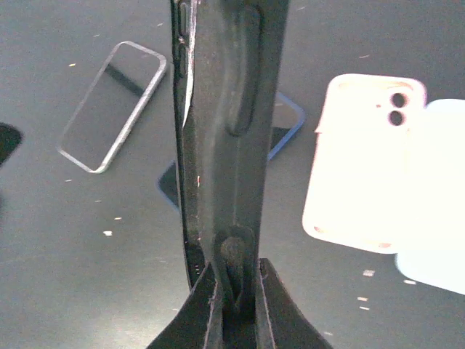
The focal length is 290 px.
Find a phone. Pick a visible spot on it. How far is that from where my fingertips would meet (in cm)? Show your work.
Where the fingertips would meet: at (237, 274), depth: about 9.6 cm
Phone: at (123, 86), depth: about 31.4 cm
Forward = object depth - fingertip depth = 31.4 - 9.6 = 21.8 cm
Right of the fingertips: about -12.0 cm
Down from the fingertips: about -13.2 cm
Distance = sqrt(forward^2 + right^2 + down^2) = sqrt(21.8^2 + (-12.0)^2 + (-13.2)^2) = 28.2 cm
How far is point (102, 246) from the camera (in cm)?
28.7
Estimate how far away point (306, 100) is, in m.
0.273
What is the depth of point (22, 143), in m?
0.340
